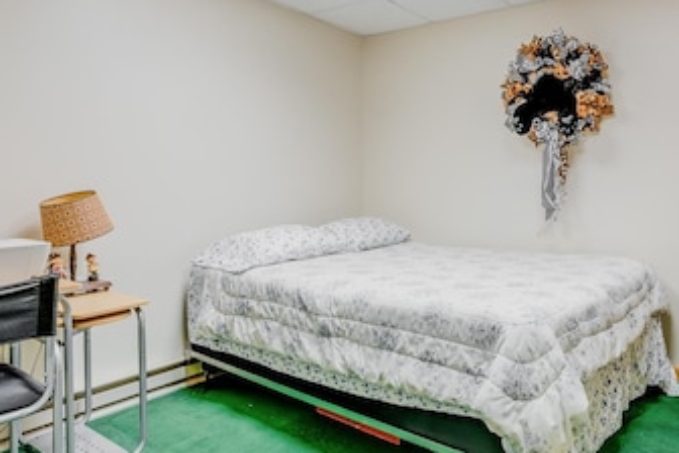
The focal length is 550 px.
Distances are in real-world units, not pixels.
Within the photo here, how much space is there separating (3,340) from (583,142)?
112 inches

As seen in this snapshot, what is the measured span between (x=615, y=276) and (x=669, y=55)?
1.32m

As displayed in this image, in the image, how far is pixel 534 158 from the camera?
327cm

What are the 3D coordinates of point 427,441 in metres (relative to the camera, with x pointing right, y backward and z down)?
(0.33, -2.00, 0.76)

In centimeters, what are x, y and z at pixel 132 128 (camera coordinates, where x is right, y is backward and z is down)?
(-101, -296, -51)

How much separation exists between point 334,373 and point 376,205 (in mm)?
2077

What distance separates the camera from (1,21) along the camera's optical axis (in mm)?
2529

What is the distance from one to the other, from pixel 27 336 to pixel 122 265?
1.05 metres

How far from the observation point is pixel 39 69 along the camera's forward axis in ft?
8.69

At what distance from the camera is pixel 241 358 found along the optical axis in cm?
291

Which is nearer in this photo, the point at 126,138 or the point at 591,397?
the point at 591,397

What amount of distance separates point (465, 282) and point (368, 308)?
0.49 meters

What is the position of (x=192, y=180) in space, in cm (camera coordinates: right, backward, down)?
(-77, -322, -26)

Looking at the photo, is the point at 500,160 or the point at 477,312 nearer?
the point at 477,312

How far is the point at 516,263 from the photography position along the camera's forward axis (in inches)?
113

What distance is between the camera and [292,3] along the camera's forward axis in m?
3.54

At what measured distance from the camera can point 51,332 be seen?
1.96m

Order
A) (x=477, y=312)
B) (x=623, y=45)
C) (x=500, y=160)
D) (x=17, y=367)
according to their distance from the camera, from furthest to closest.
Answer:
(x=500, y=160) > (x=623, y=45) > (x=17, y=367) > (x=477, y=312)

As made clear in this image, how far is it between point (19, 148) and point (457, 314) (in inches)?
79.0

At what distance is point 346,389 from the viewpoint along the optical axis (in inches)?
90.6

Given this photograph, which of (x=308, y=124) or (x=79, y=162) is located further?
(x=308, y=124)

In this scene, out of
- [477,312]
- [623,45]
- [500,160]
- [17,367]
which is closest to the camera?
[477,312]

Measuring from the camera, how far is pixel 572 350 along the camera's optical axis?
6.17ft
